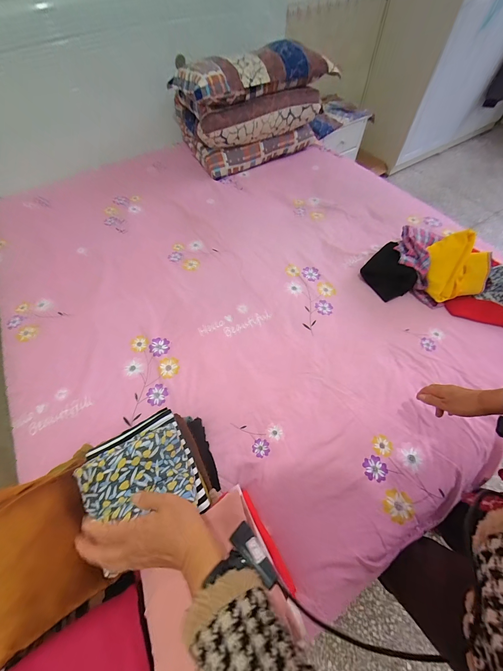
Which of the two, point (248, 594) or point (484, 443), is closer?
point (248, 594)

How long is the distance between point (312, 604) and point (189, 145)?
1.817 metres

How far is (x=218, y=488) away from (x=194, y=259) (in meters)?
0.779

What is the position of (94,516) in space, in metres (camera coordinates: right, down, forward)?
(-0.252, 0.291, 0.396)

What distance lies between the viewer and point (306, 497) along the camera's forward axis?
59.0cm

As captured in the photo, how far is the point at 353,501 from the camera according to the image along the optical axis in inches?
23.06

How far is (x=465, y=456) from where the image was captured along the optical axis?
0.624 metres

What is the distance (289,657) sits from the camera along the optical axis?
0.227 meters

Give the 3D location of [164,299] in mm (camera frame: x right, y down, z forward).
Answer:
(-318, -133, 904)

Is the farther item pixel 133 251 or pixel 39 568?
pixel 133 251

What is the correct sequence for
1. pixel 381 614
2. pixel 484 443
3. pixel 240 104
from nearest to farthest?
pixel 484 443 < pixel 381 614 < pixel 240 104

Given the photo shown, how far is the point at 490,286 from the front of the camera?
78.7 centimetres

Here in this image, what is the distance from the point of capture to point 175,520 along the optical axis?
31.5 centimetres

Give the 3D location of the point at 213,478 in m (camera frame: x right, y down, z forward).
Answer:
(-0.095, 0.361, 0.622)

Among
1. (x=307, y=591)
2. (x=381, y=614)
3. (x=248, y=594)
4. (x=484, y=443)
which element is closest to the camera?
(x=248, y=594)

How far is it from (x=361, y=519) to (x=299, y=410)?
0.275 m

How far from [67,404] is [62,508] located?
0.373 metres

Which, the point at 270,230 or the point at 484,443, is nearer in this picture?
the point at 484,443

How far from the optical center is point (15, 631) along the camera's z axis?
328 mm

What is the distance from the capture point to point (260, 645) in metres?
0.226

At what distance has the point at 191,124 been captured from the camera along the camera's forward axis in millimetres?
1199

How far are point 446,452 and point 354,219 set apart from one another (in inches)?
35.30

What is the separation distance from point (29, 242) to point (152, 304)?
650 mm
